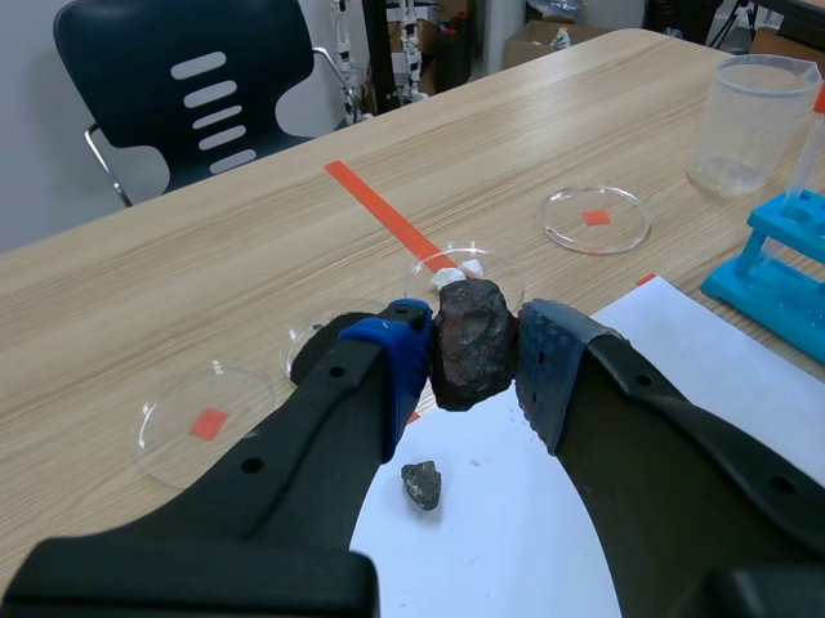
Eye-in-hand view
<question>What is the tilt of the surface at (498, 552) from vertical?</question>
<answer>Approximately 90°.</answer>
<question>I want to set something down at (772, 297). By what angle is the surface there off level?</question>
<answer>Approximately 1°.</answer>
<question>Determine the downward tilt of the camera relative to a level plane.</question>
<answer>Approximately 46°.</answer>
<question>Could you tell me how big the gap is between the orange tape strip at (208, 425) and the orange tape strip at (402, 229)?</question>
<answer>Approximately 192 mm.</answer>
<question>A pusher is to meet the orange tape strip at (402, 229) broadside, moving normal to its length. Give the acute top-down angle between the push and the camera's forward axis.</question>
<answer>Approximately 56°.</answer>
